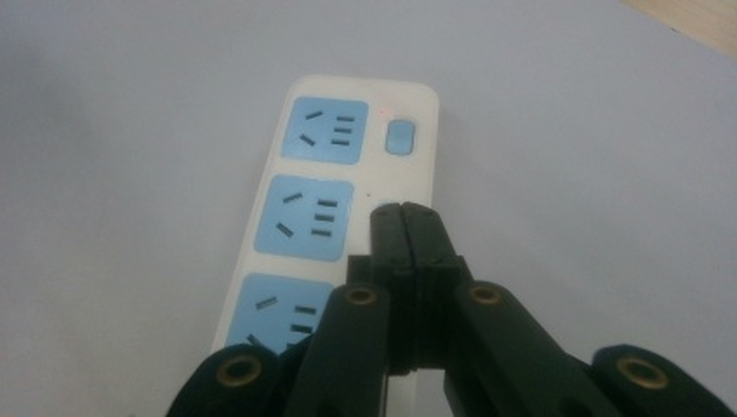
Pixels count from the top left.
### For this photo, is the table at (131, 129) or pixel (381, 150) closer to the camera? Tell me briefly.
The closer one is pixel (381, 150).

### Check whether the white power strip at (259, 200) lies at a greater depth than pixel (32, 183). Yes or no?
no

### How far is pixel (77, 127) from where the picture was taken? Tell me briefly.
20.8cm.

